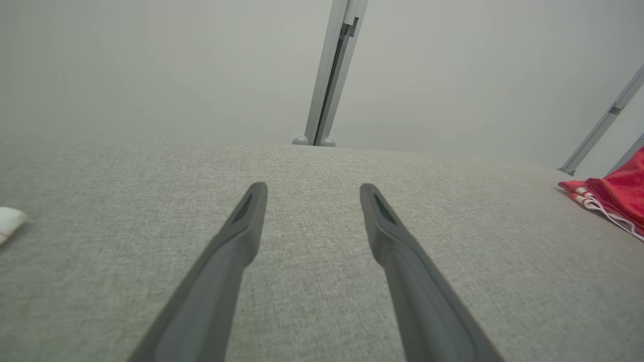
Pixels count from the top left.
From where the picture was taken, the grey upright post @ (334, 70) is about 53.2 cm away.
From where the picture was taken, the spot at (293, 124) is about 56.3 cm away.
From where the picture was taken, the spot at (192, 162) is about 20.7 cm away.
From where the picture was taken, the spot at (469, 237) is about 18.5 cm away.
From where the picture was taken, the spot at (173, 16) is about 39.4 cm away.
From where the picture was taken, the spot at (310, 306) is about 11.6 cm away.
